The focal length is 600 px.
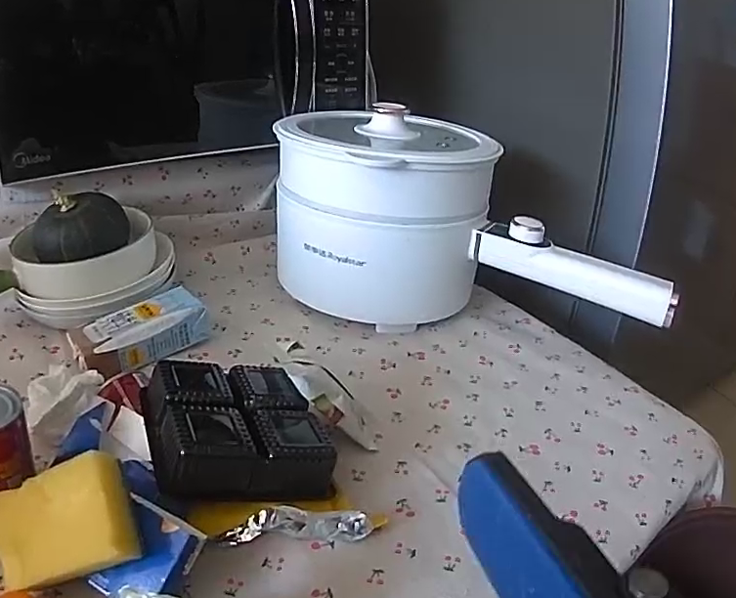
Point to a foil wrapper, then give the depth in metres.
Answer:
(298, 524), 0.344 metres

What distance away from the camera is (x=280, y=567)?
1.086 ft

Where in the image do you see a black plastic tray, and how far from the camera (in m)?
(239, 429), 0.343 m

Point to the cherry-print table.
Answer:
[435,361]

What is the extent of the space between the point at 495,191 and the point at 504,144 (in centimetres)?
6.8

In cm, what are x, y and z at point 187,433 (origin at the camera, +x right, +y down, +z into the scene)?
(-10.0, 7.6, 32.2)

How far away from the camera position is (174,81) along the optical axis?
23.37 inches

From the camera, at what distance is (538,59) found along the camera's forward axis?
26.92 inches

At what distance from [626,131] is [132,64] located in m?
0.537

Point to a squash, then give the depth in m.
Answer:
[81, 227], 0.516 m

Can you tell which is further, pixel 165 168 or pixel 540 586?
pixel 165 168

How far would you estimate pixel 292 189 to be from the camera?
0.566 metres

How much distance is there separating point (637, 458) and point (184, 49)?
58.6cm

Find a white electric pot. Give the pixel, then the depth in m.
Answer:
[381,219], 0.530 m

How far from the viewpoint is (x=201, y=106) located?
0.626 m

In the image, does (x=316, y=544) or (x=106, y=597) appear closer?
(x=106, y=597)

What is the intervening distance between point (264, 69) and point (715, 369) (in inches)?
37.76

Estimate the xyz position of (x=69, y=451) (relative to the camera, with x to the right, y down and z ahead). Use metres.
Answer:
(-0.191, 0.103, 0.349)

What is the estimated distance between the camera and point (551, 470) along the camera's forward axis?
1.401ft

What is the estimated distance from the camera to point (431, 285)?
1.884 feet

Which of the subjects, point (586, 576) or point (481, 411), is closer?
point (586, 576)

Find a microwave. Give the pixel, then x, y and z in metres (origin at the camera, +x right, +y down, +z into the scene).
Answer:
[168,53], at (-0.201, -0.263, 0.575)

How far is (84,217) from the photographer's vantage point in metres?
0.522
